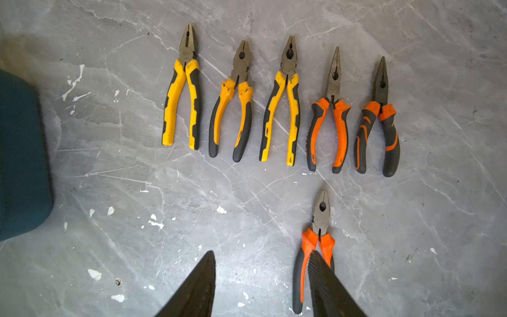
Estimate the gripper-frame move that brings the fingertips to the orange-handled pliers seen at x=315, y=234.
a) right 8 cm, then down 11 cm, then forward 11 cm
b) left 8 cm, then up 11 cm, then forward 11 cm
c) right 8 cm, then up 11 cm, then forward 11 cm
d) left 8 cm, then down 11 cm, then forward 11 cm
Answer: a
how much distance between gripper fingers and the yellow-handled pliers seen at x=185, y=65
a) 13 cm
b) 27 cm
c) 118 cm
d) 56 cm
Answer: b
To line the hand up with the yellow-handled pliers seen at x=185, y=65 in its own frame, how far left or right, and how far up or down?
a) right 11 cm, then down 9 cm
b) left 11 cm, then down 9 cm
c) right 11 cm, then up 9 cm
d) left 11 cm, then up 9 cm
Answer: d
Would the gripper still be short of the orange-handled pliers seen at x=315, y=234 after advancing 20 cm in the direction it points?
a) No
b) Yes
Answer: a
